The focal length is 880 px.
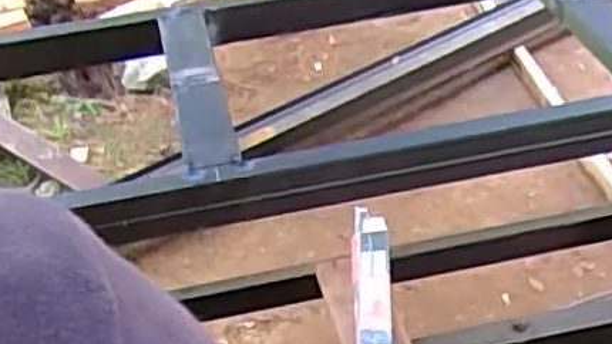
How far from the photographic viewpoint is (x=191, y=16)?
119.3cm

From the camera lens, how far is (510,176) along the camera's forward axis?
104.20 inches

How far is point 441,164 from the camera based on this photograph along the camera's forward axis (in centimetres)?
93.8

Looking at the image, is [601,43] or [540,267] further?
[540,267]

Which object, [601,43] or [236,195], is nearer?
[236,195]

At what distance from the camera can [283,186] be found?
889 millimetres

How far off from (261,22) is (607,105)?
507 millimetres

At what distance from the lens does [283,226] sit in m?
2.612

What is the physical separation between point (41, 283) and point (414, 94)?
2.841 m

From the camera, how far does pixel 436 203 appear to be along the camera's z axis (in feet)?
8.648

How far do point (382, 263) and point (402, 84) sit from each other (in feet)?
5.623

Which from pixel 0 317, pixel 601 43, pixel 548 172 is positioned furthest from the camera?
pixel 548 172

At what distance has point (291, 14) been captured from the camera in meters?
1.246

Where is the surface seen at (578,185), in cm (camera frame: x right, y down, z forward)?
(83.1, 4.1, 272.4)

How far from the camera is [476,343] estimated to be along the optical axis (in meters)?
1.315

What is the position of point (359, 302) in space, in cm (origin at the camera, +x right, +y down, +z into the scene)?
(7.6, 18.6, 126.5)

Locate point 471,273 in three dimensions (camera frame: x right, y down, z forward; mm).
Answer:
(440, 270, 2364)

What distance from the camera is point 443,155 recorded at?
92.3cm

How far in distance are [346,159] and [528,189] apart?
185.6 centimetres

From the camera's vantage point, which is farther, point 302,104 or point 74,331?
point 302,104

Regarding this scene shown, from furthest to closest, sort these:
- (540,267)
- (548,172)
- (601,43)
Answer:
1. (548,172)
2. (540,267)
3. (601,43)

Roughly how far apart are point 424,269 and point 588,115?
560 millimetres

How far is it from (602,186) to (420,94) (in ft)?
2.120
